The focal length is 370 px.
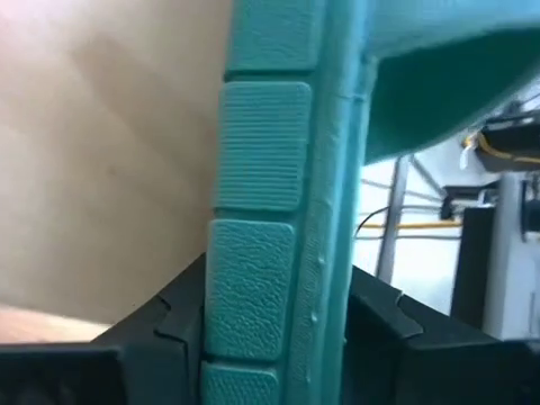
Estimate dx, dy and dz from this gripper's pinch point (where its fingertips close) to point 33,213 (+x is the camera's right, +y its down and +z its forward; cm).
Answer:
(-14.8, -1.1, 10.5)

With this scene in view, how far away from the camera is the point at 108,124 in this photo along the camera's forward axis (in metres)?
0.251

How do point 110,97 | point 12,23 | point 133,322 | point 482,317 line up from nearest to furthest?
point 133,322 → point 12,23 → point 110,97 → point 482,317

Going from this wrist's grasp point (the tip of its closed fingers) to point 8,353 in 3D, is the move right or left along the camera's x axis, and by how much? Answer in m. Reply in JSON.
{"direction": "left", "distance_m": 0.027}

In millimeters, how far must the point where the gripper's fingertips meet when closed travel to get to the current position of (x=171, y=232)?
196

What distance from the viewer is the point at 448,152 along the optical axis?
326.0 centimetres

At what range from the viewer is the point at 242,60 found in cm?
6.7

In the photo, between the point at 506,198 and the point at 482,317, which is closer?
the point at 482,317

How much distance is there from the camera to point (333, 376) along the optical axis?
0.068 metres

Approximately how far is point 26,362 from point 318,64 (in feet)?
0.200

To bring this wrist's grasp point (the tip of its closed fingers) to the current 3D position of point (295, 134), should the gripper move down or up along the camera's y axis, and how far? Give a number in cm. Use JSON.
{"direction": "up", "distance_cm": 3.0}

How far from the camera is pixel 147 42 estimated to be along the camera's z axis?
0.274 m

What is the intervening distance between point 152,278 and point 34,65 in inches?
6.51

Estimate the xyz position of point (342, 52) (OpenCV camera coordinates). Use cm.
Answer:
(1.3, -2.7, 6.6)

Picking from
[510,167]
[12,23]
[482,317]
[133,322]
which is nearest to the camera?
[133,322]

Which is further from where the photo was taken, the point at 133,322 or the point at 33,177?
the point at 33,177

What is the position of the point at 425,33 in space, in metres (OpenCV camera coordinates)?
(0.029, -0.032, 0.071)

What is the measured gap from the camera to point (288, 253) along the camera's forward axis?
0.066 metres

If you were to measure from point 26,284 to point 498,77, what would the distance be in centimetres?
25.6

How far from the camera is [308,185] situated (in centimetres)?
6.6

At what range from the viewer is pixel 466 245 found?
0.561 m

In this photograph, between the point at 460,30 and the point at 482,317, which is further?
the point at 482,317

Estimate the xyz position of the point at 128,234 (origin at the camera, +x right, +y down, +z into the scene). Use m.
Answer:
(-0.103, 0.023, 0.261)

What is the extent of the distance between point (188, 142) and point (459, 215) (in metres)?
0.483

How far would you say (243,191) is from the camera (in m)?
0.067

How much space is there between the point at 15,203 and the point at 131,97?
0.108 metres

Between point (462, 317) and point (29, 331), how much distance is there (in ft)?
1.661
